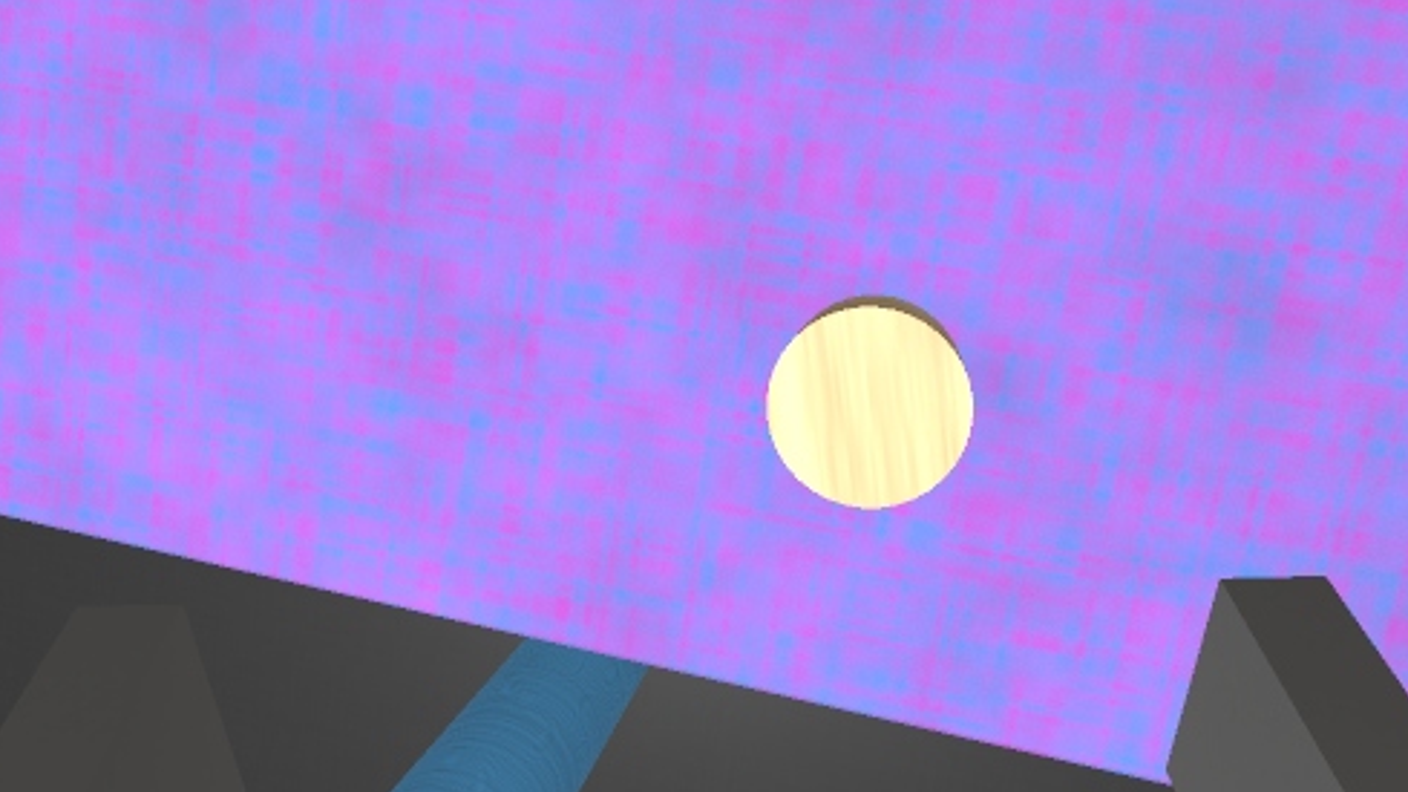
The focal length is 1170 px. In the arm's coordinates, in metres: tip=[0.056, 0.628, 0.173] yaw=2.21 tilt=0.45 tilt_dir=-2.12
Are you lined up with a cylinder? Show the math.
Cylinder: at (871, 401)
Going straight down, the gripper lands at: (840, 361)
Error right in the picture ≈ 0.008 m
Error up in the picture ≈ -0.011 m
Picture right, in the arm's axes = (cos(yaw), sin(yaw)) = (cos(2.21), sin(2.21)) = (-0.597, 0.803)
Picture up, in the arm's axes = (-sin(yaw), cos(yaw)) = (-0.803, -0.597)
Move = error right · picture right + error up · picture up = 0.008 · (-0.597, 0.803) + (-0.011) · (-0.803, -0.597) = (0.004, 0.013) m
Target = tip + move = (0.056, 0.628) + (0.004, 0.013) = (0.060, 0.641) m
Length of the move = √(0.004² + 0.013²) = 0.014 m
Lined up (within 0.02 m)? 0.014 < 0.02, so yes
